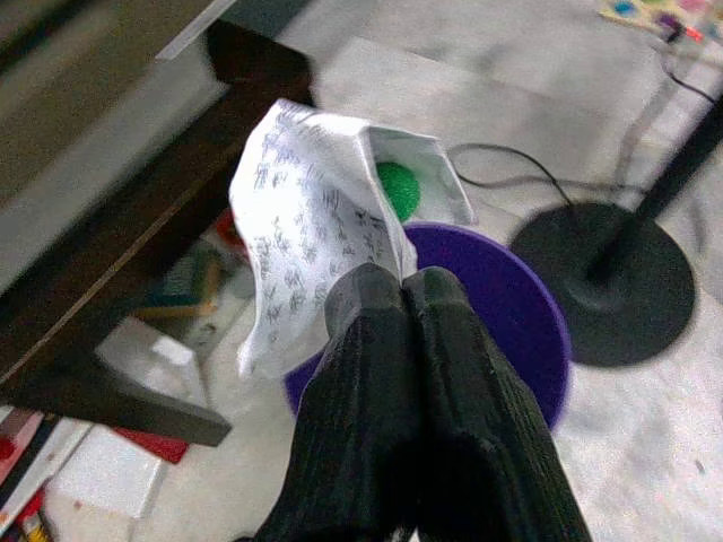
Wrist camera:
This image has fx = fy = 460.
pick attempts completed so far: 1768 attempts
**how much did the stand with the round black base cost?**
can't tell from the photo

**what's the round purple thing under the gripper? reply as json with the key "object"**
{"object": "bin or bucket"}

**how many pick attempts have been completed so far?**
1768 pick attempts have been completed so far.

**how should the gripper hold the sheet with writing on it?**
gently, so it doesn't tear

**From the camera, how far is the crumpled white paper seen at (x=315, y=215) (centimetres)?**
About 13.1 centimetres

